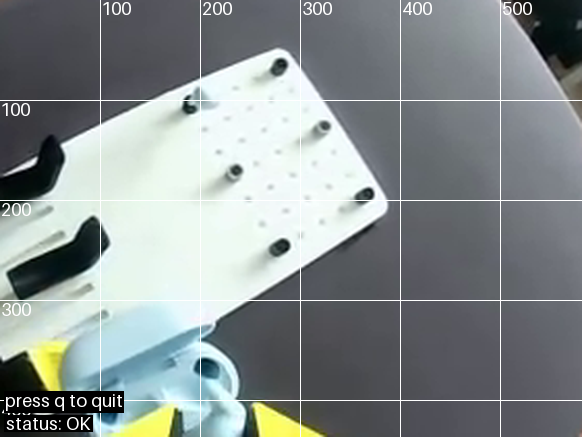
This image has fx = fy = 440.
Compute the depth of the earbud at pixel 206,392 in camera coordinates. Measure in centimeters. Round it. 12
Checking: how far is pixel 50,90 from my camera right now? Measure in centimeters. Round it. 29
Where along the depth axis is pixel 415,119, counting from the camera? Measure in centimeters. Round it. 38
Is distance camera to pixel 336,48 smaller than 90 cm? yes
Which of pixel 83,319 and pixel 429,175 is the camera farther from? pixel 429,175
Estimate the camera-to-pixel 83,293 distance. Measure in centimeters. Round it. 25
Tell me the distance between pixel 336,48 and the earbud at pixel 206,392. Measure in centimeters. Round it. 33
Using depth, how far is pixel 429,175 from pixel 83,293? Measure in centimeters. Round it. 29
